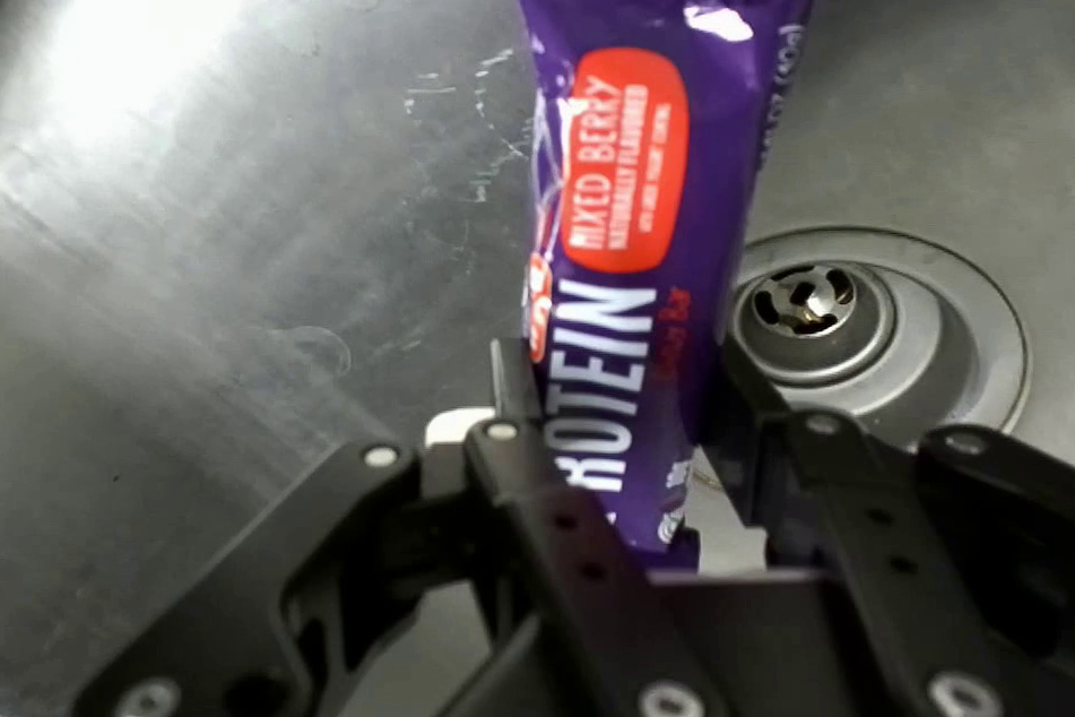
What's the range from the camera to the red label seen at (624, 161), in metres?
It's 0.125 m away.
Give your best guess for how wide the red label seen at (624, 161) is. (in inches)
I'd say 0.7 in.
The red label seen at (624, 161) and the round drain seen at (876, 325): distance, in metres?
About 0.191 m apart.
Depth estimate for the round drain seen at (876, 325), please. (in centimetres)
The camera is 27.7 cm from the round drain seen at (876, 325).
